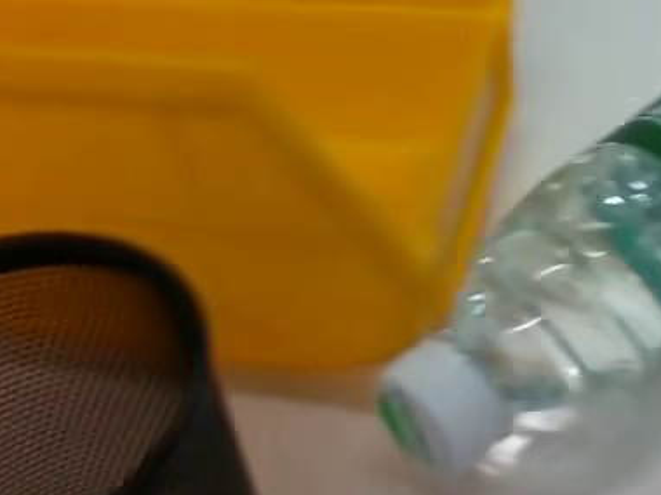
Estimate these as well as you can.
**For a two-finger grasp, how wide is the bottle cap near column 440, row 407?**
28 millimetres

